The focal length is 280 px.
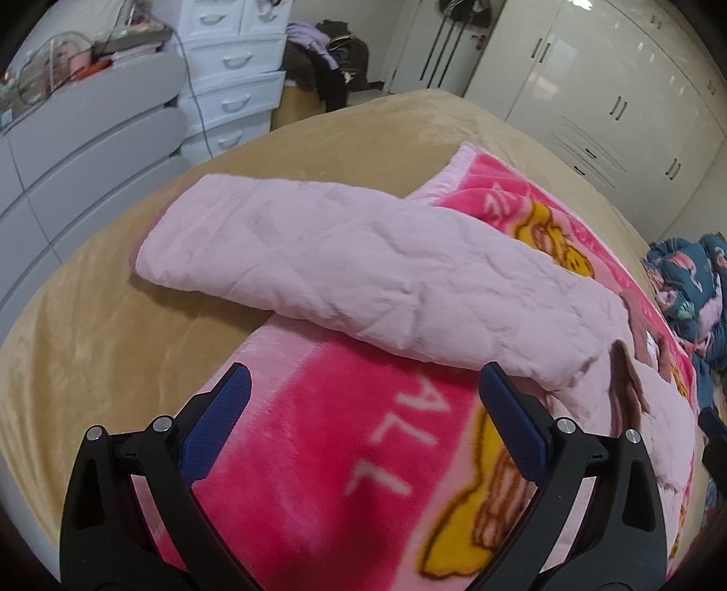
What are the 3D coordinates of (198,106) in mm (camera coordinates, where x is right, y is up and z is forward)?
(-605, 670, 728)

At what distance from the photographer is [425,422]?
178mm

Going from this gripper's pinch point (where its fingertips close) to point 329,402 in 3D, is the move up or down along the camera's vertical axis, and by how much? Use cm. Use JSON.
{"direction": "down", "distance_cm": 3.7}

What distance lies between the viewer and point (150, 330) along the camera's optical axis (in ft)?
0.56

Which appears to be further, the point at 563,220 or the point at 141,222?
the point at 563,220

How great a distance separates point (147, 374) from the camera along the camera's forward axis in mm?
150

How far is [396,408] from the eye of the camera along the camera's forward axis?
0.587 feet

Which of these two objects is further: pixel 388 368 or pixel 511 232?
pixel 511 232

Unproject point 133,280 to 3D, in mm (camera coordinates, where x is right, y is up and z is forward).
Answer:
(-207, 8, 189)

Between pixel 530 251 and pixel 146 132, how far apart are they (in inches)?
39.47

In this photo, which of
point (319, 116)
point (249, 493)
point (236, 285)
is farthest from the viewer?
point (319, 116)

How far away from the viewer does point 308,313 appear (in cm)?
18.0

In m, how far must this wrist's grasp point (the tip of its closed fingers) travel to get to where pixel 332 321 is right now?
0.06

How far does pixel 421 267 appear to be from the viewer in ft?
0.70

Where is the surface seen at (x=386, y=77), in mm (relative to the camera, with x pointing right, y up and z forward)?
(259, 2388, 2484)

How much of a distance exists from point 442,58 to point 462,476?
3266mm

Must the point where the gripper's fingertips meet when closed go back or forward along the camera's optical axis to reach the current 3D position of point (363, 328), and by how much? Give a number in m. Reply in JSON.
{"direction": "forward", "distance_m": 0.053}

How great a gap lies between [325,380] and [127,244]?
0.795 feet

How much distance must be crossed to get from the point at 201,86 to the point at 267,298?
1.03 m

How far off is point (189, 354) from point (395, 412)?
0.15 metres

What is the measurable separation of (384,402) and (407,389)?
0.02 m

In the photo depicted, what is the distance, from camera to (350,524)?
12.4 centimetres

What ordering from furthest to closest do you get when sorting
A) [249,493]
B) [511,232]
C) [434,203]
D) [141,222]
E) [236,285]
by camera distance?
[511,232] → [434,203] → [141,222] → [236,285] → [249,493]

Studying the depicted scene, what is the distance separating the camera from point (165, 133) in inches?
24.87

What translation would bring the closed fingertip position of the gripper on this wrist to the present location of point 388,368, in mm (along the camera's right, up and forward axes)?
(18, -22, 64)

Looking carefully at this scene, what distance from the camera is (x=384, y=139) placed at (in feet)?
1.52

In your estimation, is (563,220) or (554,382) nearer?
(554,382)
